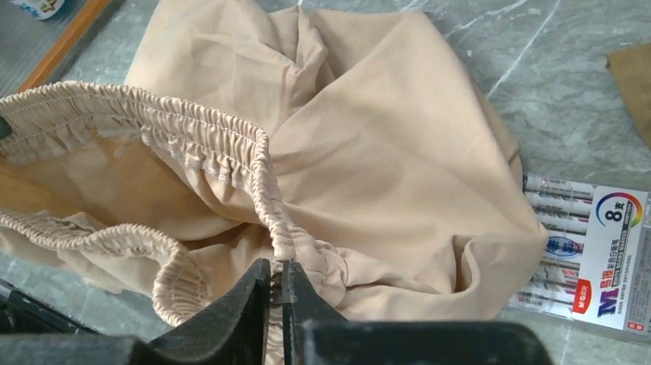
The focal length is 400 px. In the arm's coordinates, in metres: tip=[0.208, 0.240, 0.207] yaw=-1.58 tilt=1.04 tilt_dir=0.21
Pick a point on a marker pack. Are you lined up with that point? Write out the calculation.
Marker pack: pixel (604, 284)
Where the gripper would land if lowered straight down: (338, 272)
Gap right in the image ≈ 0.157 m
Gap up in the image ≈ -0.009 m
Image right, in the arm's axes = (cos(yaw), sin(yaw)) = (cos(-1.58), sin(-1.58)) = (-0.009, -1.000)
Image up, in the arm's axes = (-sin(yaw), cos(yaw)) = (1.000, -0.009)
Move = gap right · image right + gap up · image up = 0.157 · (-0.009, -1.000) + (-0.009) · (1.000, -0.009) = (-0.010, -0.157) m
New position = tip + move = (0.208, 0.240) + (-0.010, -0.157) = (0.198, 0.083) m
Length of the move = √((-0.010)² + (-0.157)²) = 0.157 m
Lined up (within 0.02 m)? 0.157 ≥ 0.02, so no
